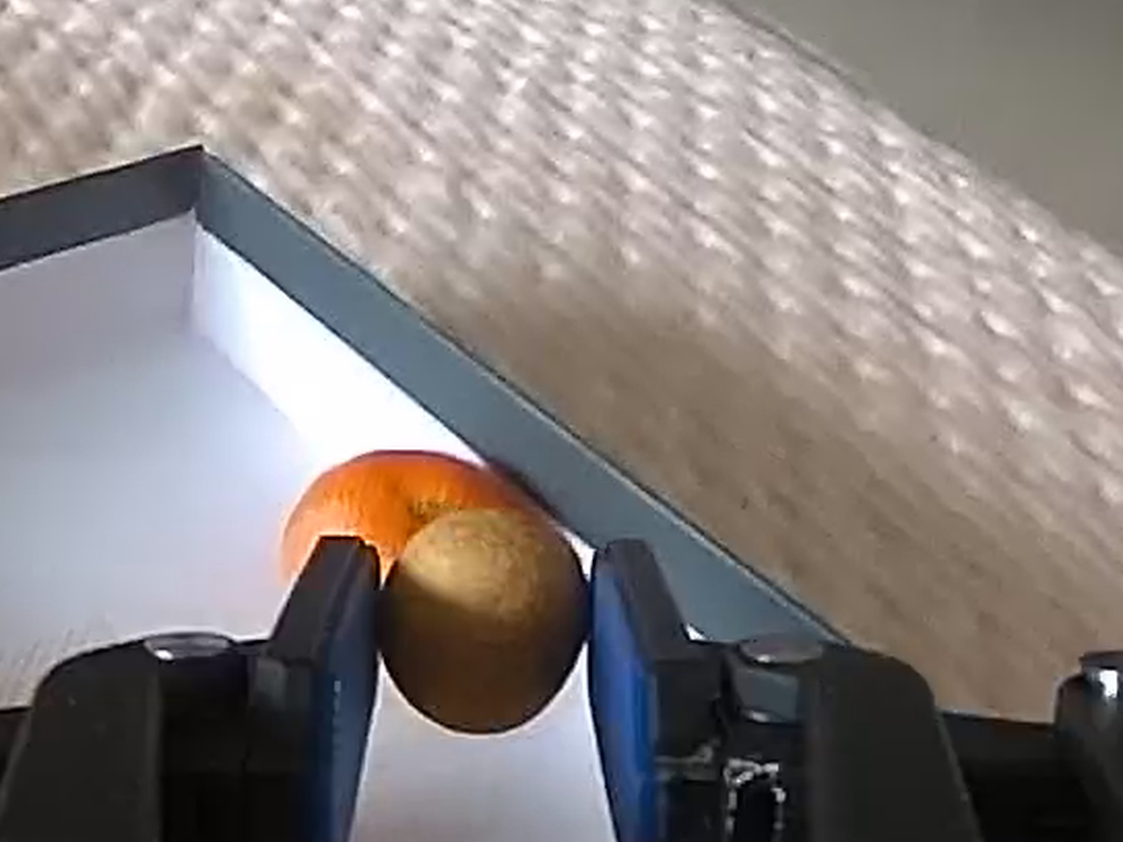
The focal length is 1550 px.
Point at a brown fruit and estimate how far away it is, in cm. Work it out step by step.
Location: (484, 613)
Edges: (483, 508), (483, 733)
Span in pixels = 733 - 508 = 225 px
Real span ~ 2.1 cm
Depth = focal length * real span / span in pixels = 1550 * 2.1 / 225 = 14.5 cm
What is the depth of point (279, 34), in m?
0.474
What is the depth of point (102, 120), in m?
0.409
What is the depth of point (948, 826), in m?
0.079
